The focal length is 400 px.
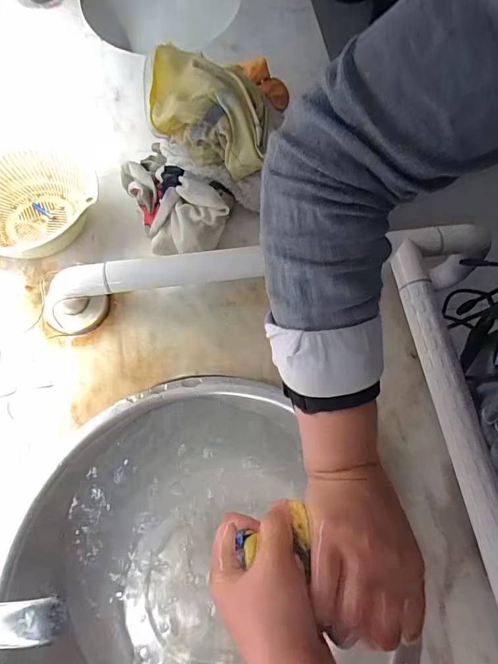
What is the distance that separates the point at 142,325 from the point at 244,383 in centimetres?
14.5

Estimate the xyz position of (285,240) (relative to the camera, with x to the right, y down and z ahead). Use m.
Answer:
(0.023, -0.057, 0.250)

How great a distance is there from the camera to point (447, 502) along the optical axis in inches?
16.62

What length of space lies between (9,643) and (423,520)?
378 mm

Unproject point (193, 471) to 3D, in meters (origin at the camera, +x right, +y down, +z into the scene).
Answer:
(-0.062, 0.154, 0.444)

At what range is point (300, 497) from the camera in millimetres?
431

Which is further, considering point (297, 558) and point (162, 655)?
point (162, 655)

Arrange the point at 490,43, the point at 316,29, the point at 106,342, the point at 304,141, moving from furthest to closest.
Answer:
the point at 316,29 → the point at 106,342 → the point at 304,141 → the point at 490,43

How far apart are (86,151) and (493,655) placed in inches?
36.34

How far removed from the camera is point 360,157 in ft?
0.708

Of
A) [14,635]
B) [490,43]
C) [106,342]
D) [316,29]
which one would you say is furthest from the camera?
[316,29]

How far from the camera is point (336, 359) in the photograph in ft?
0.849

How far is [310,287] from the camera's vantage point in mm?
255

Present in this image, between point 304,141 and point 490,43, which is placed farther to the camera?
point 304,141

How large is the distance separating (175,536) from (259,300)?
0.947 feet

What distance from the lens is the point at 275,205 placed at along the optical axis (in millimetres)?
250

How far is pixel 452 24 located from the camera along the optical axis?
17.1 centimetres

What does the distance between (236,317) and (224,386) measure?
9.1cm

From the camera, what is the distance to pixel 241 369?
0.476m

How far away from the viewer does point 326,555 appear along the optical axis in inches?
9.59

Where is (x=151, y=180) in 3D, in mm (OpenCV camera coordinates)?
(-119, -184, 489)

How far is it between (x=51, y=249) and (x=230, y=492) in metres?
0.371

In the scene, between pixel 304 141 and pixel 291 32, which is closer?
pixel 304 141
